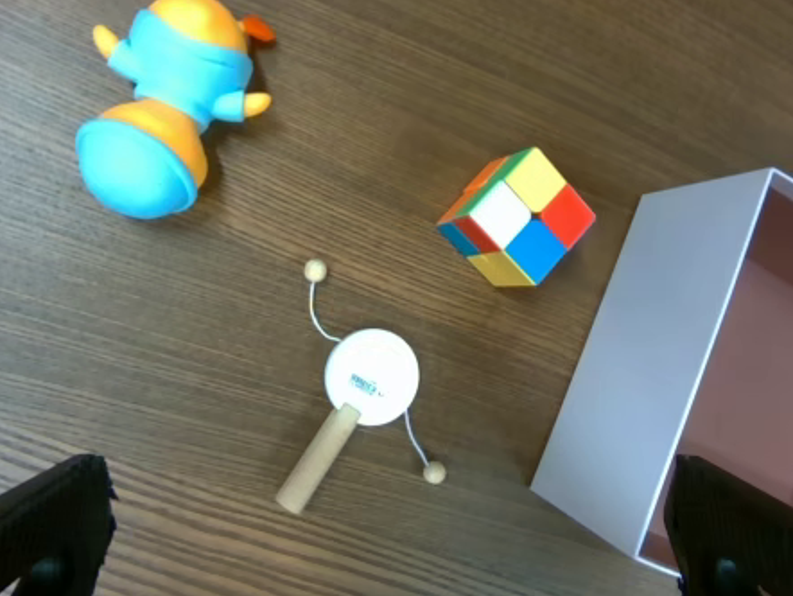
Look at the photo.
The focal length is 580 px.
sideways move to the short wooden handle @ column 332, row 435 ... left: 2.9 cm
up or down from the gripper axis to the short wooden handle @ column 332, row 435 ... down
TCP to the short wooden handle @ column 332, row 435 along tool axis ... 15.7 cm
